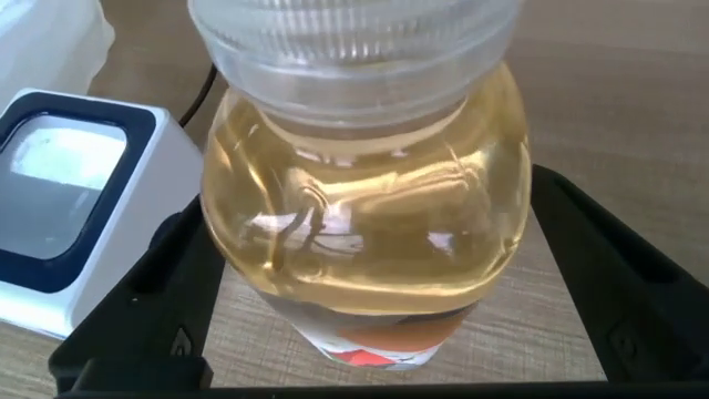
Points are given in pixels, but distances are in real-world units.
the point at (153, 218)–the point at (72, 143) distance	5.3 centimeters
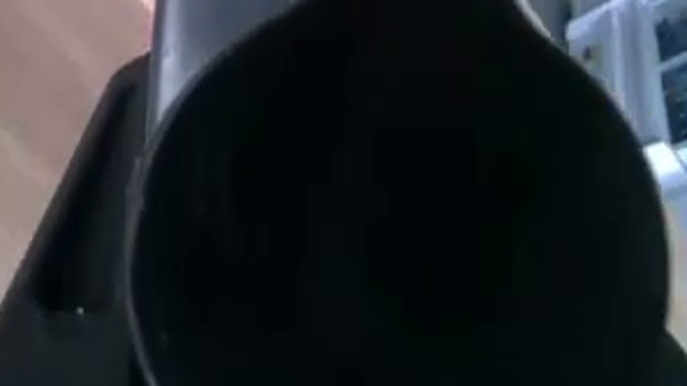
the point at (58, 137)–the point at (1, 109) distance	4.8 centimeters
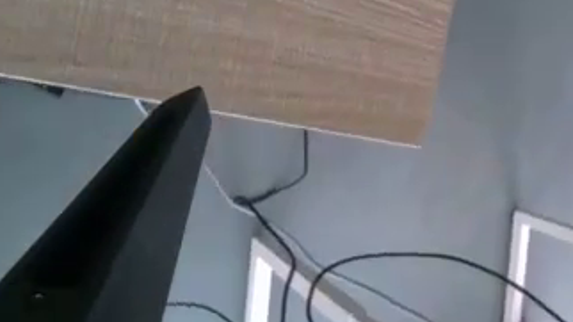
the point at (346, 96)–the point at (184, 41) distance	9.1 centimeters
